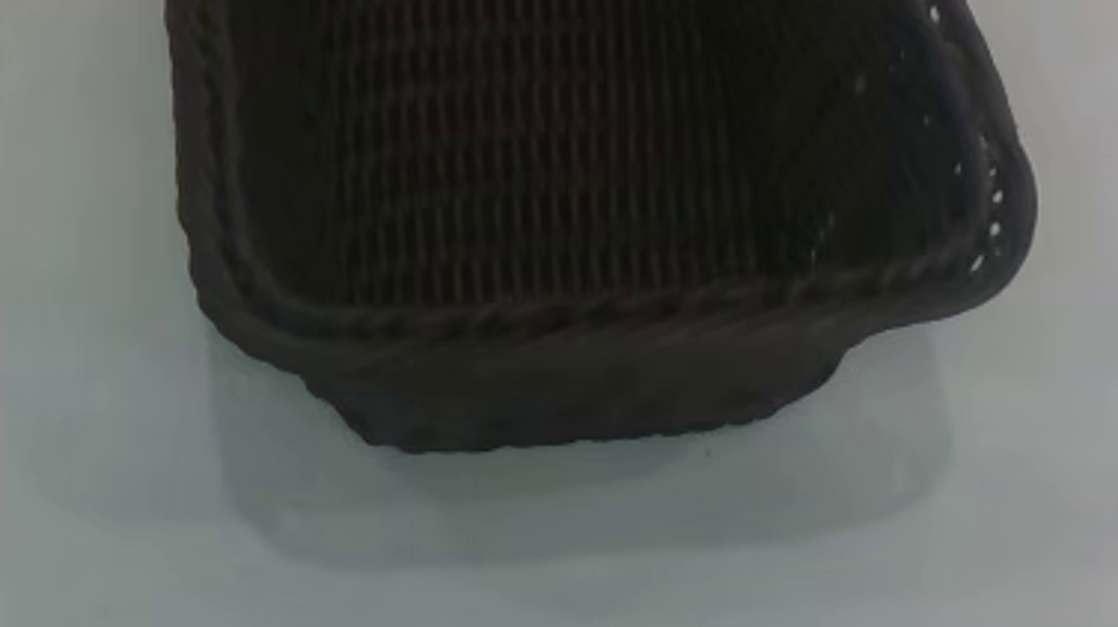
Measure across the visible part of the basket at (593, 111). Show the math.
Actual size: about 18.9 cm
Edges: (177, 103), (980, 38)
Apparent size = sqrt((980 - 177)^2 + (103 - 38)^2) = 806 px
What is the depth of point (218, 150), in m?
0.42
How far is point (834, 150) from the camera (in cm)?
47.5
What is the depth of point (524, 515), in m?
0.49
